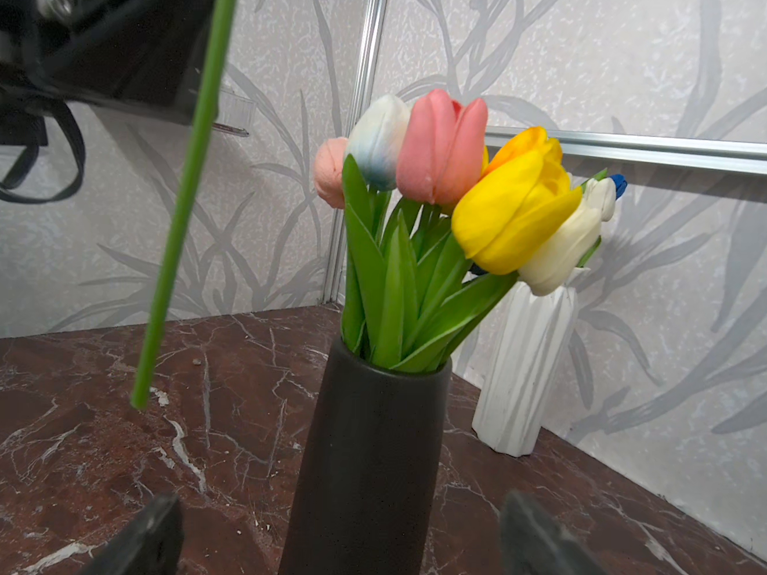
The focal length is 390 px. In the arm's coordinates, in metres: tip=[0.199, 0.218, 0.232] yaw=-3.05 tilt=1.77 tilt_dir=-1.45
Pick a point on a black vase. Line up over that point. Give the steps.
Black vase: pixel (367, 479)
Going straight down, the gripper lands: below the picture
Gap right in the picture ≈ 0.031 m
Gap up in the picture ≈ 0.099 m
Picture right, in the arm's axes = (cos(yaw), sin(yaw)) = (cos(-3.05), sin(-3.05)) = (-0.996, -0.091)
Picture up, in the arm's axes = (-sin(yaw), cos(yaw)) = (0.091, -0.996)
Move = gap right × picture right + gap up × picture up = 0.031 × (-0.996, -0.091) + 0.099 × (0.091, -0.996) = (-0.022, -0.101) m
New position = tip + move = (0.199, 0.218) + (-0.022, -0.101) = (0.177, 0.117) m
Length of the move = √((-0.022)² + (-0.101)²) = 0.103 m
Lined up to begin with (within 0.02 m)? 0.103 ≥ 0.02, so no
